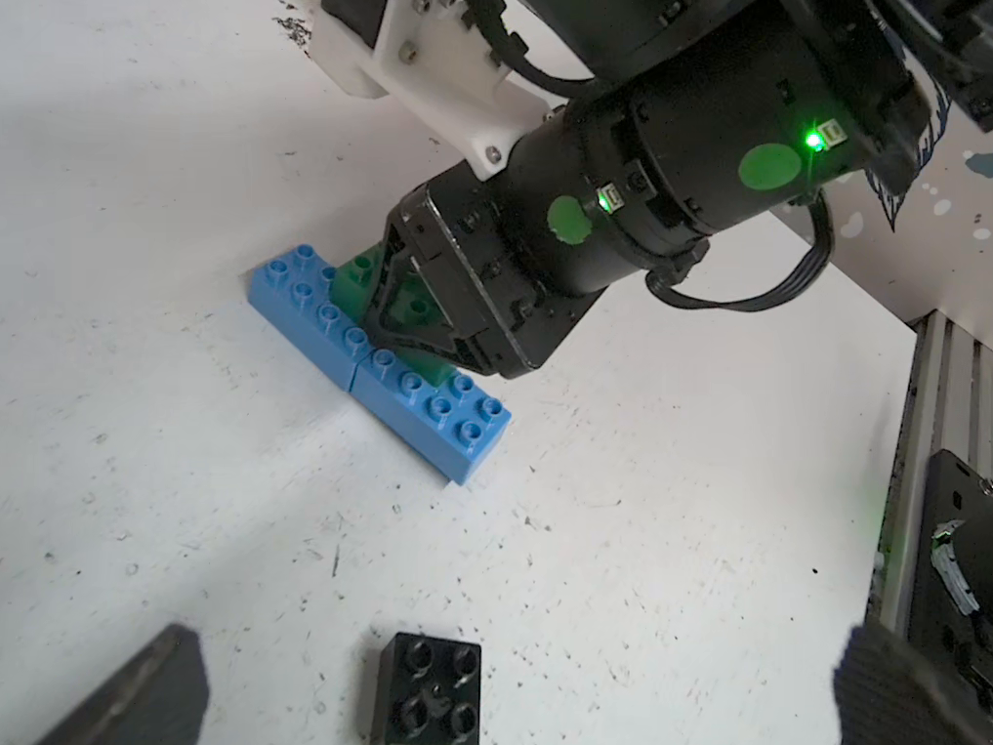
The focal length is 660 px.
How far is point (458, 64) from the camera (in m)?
0.234
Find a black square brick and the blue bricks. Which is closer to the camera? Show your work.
Black square brick: pixel (427, 701), depth ≈ 21.0 cm
Blue bricks: pixel (457, 422), depth ≈ 28.8 cm
Depths: 21.0 < 28.8
Closer: black square brick
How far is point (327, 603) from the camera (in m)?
0.238
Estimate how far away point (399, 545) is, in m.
0.264
